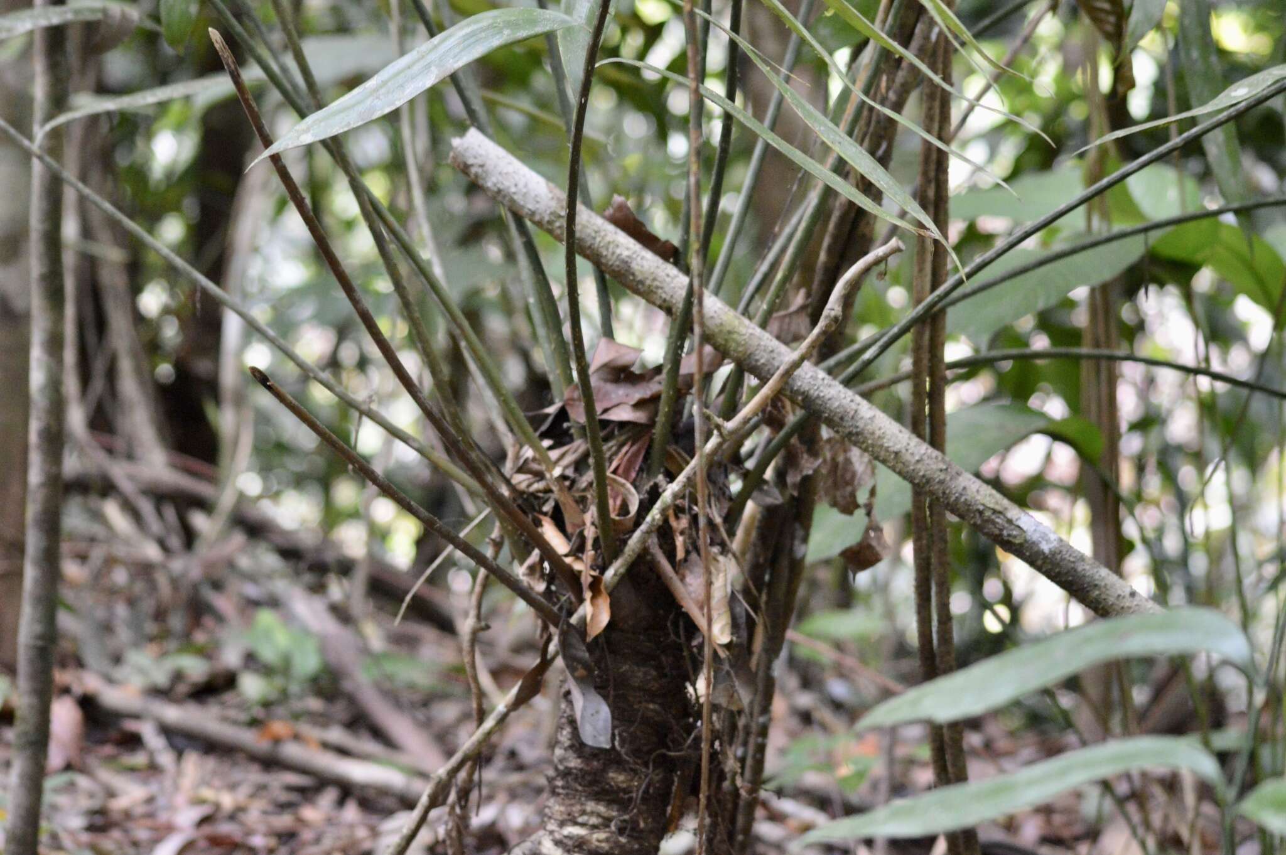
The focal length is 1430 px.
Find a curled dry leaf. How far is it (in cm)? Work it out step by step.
Pixel: (629, 383)
Edges: (564, 398), (720, 360)
Span in the image = √((720 - 564)² + (398 - 360)²) = 161 px
Actual span ≈ 12.7 cm
Distance from the camera = focal length · actual span / span in the image = 1430 · 12.7 / 161 = 112.8 cm
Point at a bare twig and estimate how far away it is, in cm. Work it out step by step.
Pixel: (805, 381)
Edges: (458, 143), (1133, 612)
Span in the image = √((1133 - 458)² + (612 - 143)²) = 822 px
Actual span ≈ 59.2 cm
Distance from the camera = focal length · actual span / span in the image = 1430 · 59.2 / 822 = 103.0 cm
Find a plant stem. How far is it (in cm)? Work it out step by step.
Pixel: (387, 346)
Edges: (210, 34), (572, 593)
Span in the image = √((572 - 210)² + (593 - 34)²) = 666 px
Actual span ≈ 47.0 cm
Distance from the camera = focal length · actual span / span in the image = 1430 · 47.0 / 666 = 100.9 cm
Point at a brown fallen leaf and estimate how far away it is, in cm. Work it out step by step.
Pixel: (638, 229)
Edges: (610, 204), (674, 258)
Span in the image = √((674 - 610)² + (258 - 204)²) = 84 px
Actual span ≈ 6.7 cm
Distance from the camera = focal length · actual span / span in the image = 1430 · 6.7 / 84 = 114.1 cm
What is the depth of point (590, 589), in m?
1.059
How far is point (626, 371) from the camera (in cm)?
113.7
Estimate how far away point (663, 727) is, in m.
1.137
